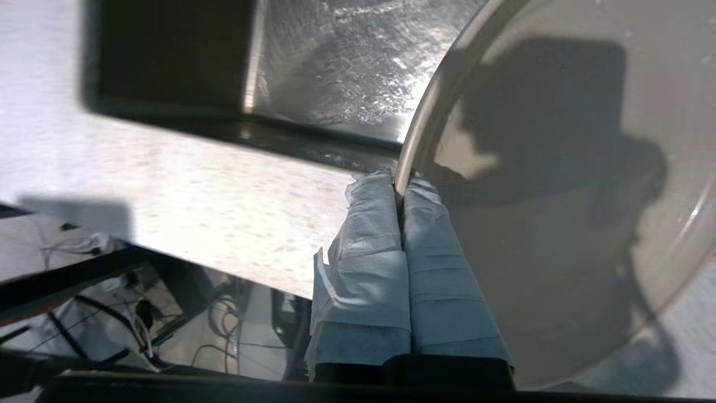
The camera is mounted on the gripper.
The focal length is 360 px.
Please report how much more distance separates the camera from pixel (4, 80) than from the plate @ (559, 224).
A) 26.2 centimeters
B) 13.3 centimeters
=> B
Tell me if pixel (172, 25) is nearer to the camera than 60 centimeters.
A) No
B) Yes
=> B
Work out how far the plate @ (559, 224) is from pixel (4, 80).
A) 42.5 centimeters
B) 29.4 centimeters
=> A
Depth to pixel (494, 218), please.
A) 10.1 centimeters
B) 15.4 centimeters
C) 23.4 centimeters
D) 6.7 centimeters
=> B
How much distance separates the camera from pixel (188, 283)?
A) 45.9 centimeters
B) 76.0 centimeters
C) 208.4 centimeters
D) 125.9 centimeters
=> D
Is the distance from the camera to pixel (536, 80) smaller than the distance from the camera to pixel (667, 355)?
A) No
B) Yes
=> B
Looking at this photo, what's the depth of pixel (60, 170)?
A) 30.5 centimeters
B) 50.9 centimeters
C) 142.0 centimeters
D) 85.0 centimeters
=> A
